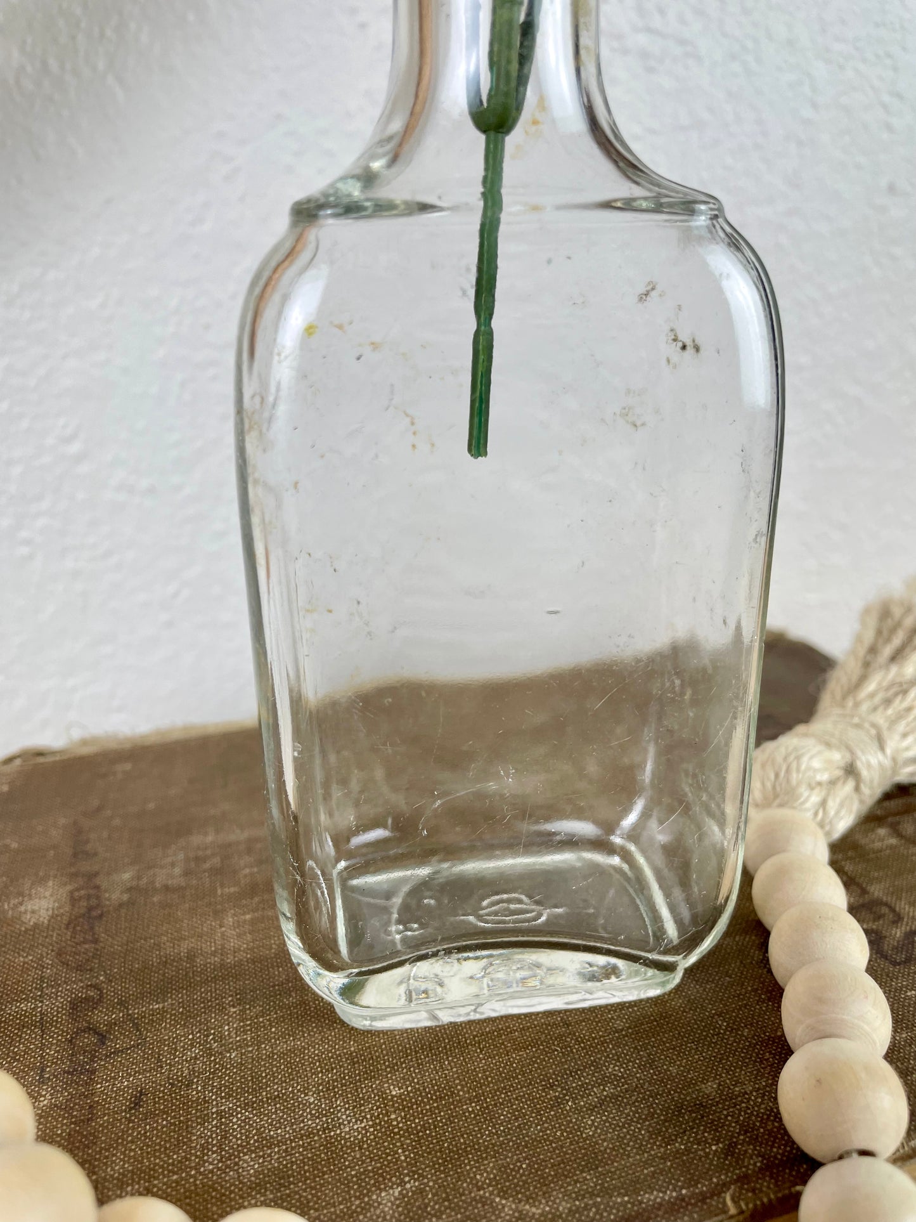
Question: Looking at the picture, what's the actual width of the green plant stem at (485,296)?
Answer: 0.1 inches

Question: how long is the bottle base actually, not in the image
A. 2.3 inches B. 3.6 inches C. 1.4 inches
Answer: A

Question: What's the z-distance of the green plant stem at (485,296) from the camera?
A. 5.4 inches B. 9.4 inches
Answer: B

